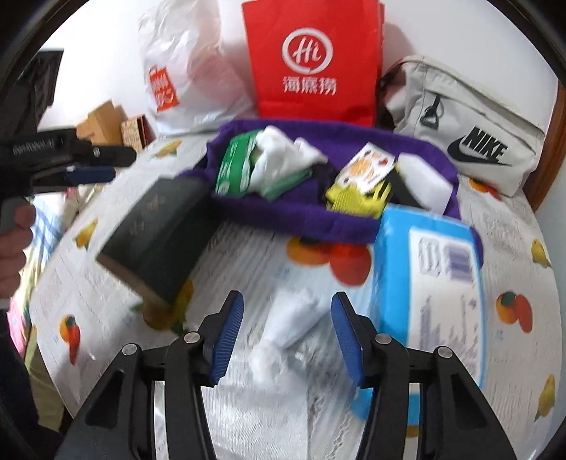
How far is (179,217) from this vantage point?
0.563 ft

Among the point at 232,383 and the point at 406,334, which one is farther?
the point at 232,383

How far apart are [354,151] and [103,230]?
1.363 feet

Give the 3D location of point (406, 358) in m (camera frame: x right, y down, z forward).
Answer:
(0.043, 0.042, 0.061)

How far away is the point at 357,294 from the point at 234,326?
0.121 metres

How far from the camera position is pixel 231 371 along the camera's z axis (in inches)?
5.78

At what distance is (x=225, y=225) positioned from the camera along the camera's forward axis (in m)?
0.239

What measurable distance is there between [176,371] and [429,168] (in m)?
0.269

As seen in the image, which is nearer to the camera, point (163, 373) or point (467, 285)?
point (163, 373)

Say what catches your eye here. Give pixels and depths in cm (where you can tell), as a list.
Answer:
- purple towel (283,215): 20.1 cm
- green packet (231,164): 26.8 cm
- blue box (427,294): 11.5 cm
- white block (423,181): 18.4 cm
- grey Nike pouch (463,123)
- red paper bag (311,57): 25.7 cm

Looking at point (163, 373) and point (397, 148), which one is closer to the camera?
point (163, 373)

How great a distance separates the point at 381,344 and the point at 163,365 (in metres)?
0.084

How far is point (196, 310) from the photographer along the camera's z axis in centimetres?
18.0

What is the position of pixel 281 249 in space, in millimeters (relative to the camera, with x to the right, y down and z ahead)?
(-6, 9, 214)

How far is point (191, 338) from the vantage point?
7.3cm

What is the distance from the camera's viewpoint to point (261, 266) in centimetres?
20.6

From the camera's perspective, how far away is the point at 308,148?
0.260 metres

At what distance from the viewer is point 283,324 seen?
17.1 centimetres
